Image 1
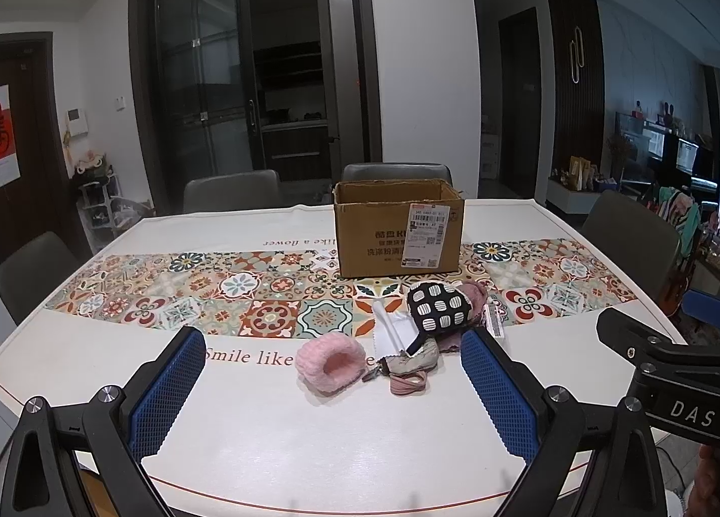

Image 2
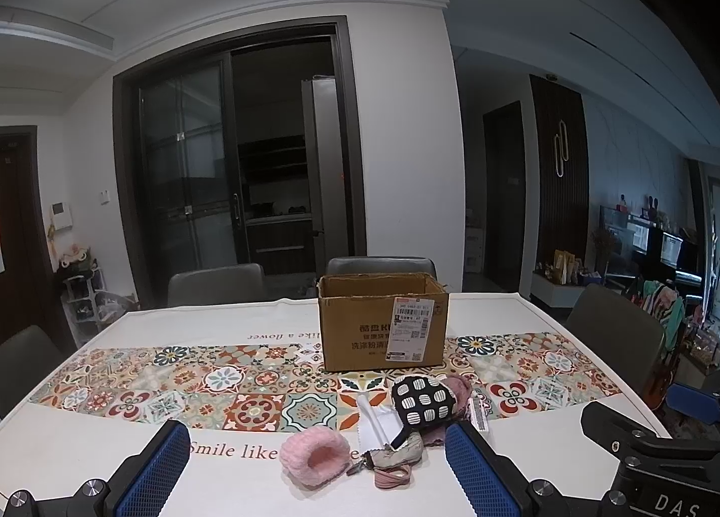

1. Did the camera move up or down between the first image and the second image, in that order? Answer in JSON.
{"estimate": "up"}
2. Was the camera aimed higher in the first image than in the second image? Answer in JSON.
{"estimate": "no"}
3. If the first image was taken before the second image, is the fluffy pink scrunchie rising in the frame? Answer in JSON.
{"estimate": "no"}
